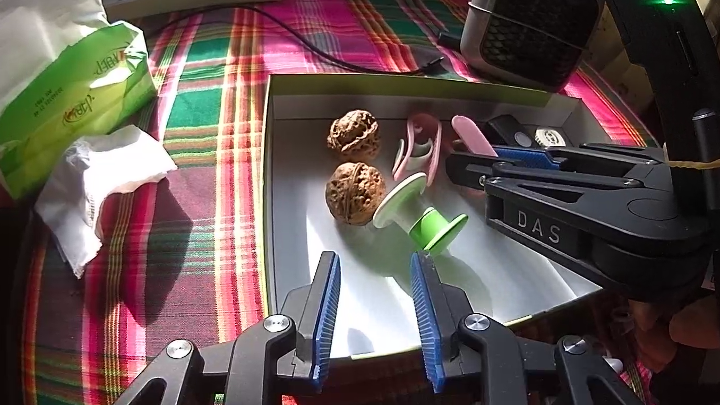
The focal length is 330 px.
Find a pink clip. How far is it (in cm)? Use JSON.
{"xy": [420, 152], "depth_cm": 18.2}
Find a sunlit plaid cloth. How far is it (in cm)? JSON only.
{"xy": [175, 269], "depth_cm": 12.7}
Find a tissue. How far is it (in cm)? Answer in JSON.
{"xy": [101, 166], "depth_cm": 12.5}
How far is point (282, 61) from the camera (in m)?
0.236
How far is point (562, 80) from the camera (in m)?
0.260
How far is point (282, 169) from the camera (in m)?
0.171
